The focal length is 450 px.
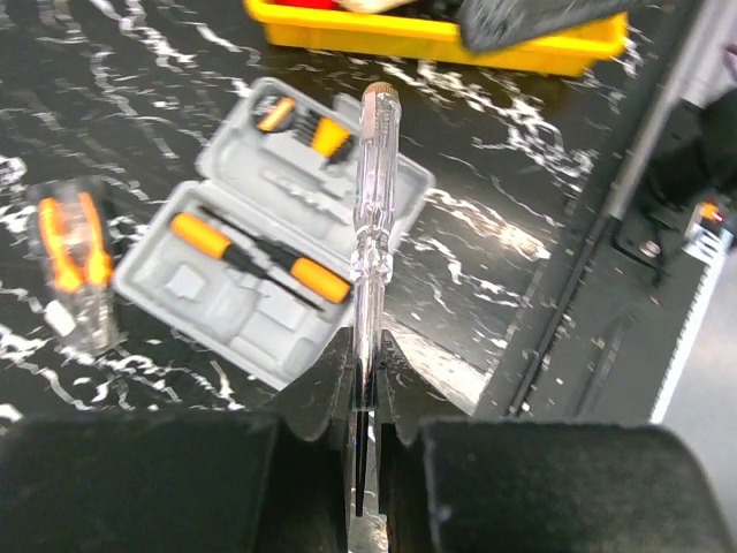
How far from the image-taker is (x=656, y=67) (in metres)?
0.521

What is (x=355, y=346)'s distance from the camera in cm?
11.8

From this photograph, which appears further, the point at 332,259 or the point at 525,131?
the point at 525,131

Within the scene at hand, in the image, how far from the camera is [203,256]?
419 mm

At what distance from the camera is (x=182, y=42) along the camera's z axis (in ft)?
1.524

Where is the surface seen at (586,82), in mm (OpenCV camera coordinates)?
(246, -225, 505)

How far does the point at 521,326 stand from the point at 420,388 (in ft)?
1.252

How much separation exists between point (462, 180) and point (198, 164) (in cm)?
26.2

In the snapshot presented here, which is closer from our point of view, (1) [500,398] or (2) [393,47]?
(1) [500,398]

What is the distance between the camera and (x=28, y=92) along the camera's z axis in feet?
1.440

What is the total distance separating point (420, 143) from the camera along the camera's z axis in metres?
0.470

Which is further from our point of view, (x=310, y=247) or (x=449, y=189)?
(x=449, y=189)

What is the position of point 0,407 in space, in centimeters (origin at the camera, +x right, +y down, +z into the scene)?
(-32.2, 11.0, 38.7)

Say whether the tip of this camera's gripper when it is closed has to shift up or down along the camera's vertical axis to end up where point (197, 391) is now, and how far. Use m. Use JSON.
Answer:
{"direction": "down", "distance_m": 0.081}

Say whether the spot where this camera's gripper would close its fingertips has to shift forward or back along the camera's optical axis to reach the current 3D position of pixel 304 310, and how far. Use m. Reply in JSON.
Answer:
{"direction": "forward", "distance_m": 0.264}

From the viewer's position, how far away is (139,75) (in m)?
0.453

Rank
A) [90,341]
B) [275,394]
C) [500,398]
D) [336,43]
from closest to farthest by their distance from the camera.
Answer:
1. [275,394]
2. [90,341]
3. [500,398]
4. [336,43]

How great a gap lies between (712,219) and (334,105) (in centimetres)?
43.1

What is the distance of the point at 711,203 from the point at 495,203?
0.249 meters

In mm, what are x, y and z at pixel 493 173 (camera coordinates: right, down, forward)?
(130, -113, 473)

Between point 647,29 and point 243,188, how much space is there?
0.508m

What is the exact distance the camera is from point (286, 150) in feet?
1.433

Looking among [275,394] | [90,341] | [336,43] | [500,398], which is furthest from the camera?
[336,43]

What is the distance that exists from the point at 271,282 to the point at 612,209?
36.6 centimetres

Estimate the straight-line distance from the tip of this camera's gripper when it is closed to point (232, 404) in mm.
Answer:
300

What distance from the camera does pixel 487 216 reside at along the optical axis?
1.522 ft

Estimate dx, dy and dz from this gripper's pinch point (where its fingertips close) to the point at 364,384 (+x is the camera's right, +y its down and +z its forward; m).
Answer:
(0.000, 0.007, -0.036)
